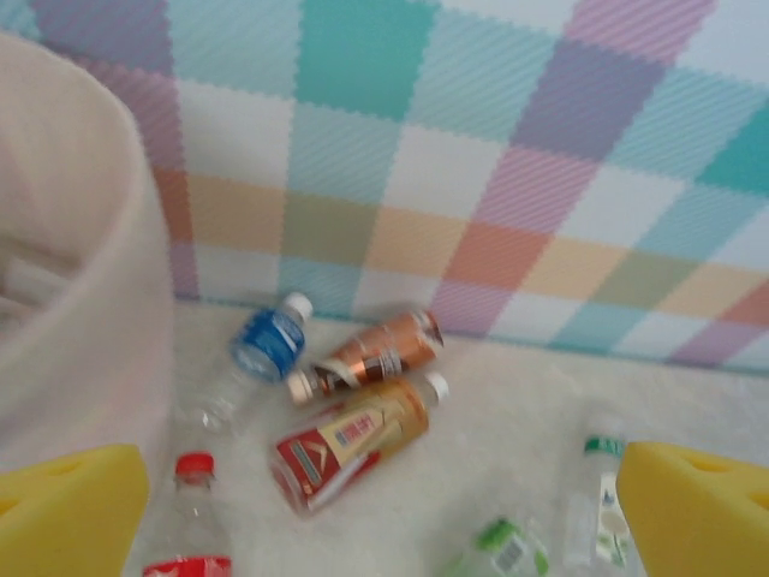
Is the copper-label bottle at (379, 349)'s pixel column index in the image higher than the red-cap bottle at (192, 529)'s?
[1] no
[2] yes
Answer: 2
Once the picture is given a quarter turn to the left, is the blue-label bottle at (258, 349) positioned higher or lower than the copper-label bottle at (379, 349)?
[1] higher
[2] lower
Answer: 2
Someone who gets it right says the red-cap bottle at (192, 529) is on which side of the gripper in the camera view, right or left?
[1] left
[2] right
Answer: 1
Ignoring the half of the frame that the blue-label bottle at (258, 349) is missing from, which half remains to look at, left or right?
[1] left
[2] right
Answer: 1
